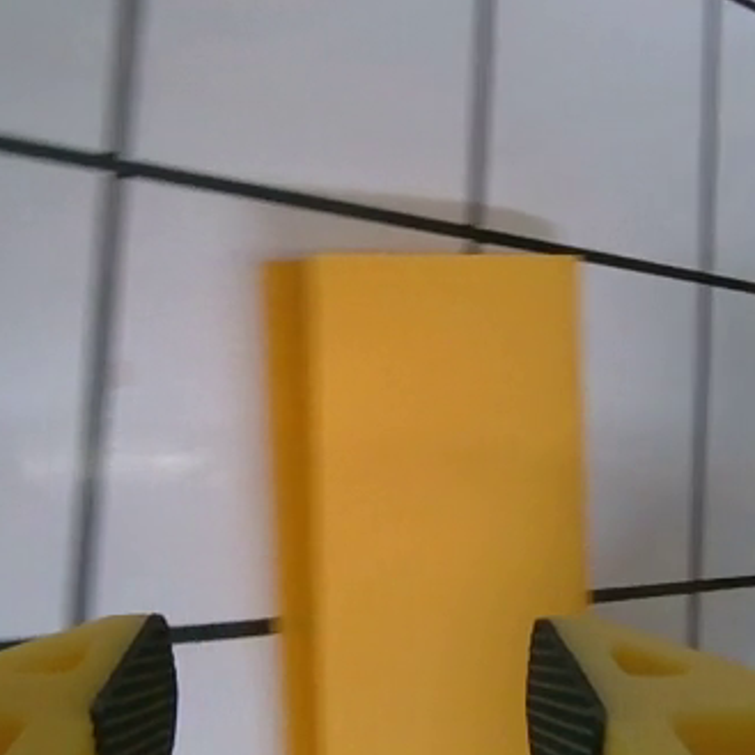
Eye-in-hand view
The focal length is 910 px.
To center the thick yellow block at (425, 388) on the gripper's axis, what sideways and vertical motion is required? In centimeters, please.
Right 2.0 cm, then down 4.1 cm.
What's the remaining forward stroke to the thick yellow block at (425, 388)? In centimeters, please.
~12.6 cm.
